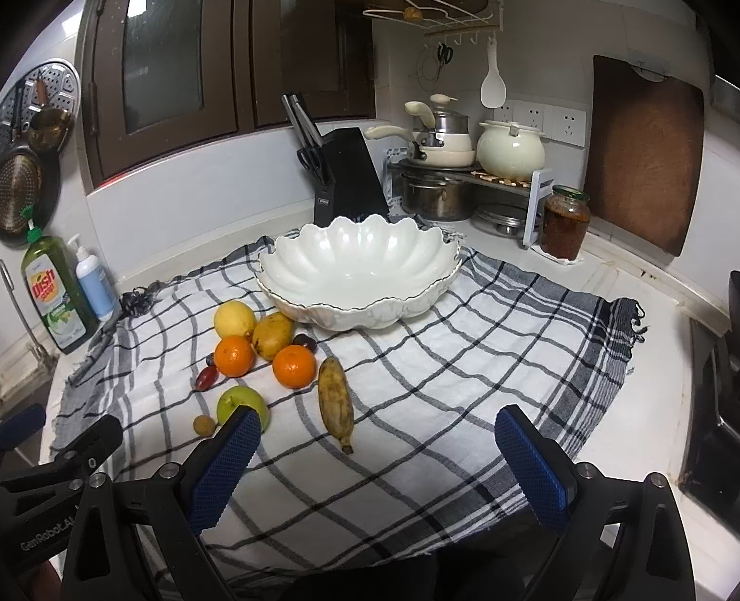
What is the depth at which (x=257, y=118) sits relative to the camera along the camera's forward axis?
581 mm

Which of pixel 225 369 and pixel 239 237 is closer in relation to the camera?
pixel 225 369

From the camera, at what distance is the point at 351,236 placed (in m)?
0.517

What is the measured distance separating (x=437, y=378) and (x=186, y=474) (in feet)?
0.881

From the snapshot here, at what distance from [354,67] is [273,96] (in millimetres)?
260

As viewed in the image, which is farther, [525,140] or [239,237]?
[239,237]

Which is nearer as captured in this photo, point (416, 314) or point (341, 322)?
point (341, 322)

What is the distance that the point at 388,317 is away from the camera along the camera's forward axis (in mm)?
313

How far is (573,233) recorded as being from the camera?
48.0cm

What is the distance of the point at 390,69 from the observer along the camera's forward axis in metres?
0.643

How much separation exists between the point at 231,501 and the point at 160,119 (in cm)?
71.9

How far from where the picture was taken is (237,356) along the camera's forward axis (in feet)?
0.969

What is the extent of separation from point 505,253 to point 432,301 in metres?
0.309

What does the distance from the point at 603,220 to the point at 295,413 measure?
0.735 meters

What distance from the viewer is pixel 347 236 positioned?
0.515 m

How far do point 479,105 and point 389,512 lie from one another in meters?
0.885

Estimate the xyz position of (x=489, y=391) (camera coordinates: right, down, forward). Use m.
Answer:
(0.122, 0.091, 0.275)

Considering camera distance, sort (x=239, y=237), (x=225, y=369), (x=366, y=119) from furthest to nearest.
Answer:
(x=366, y=119)
(x=239, y=237)
(x=225, y=369)

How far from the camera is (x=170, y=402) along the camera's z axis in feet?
0.897

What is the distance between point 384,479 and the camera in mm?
211

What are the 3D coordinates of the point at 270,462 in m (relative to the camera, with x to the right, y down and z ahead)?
(-0.089, 0.140, 0.222)

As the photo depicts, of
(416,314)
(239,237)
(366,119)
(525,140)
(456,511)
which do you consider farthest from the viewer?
(366,119)

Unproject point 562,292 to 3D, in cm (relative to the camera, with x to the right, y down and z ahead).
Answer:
(31.2, -1.8, 41.1)
